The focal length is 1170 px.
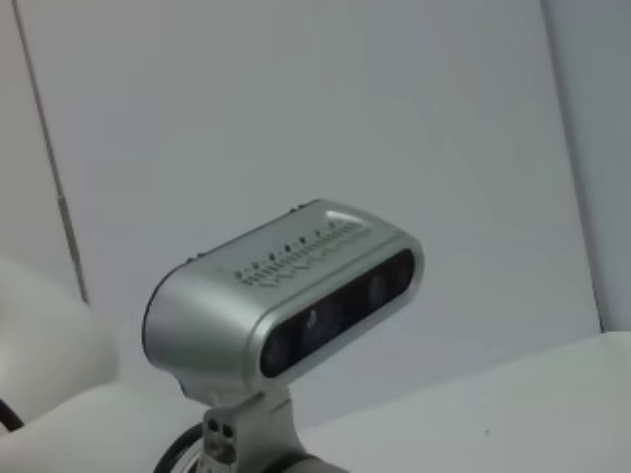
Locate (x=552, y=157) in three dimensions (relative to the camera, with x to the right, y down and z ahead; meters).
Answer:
(0.192, -0.064, 0.941)

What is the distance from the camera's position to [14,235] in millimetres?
814

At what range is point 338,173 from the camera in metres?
0.884

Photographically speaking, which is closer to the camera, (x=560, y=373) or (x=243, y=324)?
(x=243, y=324)

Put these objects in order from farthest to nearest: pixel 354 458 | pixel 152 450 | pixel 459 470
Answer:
pixel 354 458 > pixel 459 470 > pixel 152 450

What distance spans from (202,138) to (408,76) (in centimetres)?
16.7

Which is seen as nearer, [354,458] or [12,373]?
[12,373]

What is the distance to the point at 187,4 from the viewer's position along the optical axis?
33.04 inches

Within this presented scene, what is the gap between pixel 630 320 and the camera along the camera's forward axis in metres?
0.937

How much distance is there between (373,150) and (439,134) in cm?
5.6

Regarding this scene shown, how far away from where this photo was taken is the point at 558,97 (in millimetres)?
938

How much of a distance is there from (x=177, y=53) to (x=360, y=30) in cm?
13.9

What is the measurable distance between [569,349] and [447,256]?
0.420ft

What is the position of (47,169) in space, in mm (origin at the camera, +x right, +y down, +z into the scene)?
(-180, -46, 818)

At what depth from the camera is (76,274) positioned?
83.1 cm

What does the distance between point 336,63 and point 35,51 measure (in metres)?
0.213

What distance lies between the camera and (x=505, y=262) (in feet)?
3.064

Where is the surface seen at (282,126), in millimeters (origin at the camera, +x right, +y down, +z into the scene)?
(-24, -81, 868)

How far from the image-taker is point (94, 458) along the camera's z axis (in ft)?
1.354

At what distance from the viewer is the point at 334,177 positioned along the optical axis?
88.3 cm

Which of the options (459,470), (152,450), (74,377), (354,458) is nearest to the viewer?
(152,450)

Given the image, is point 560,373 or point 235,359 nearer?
point 235,359
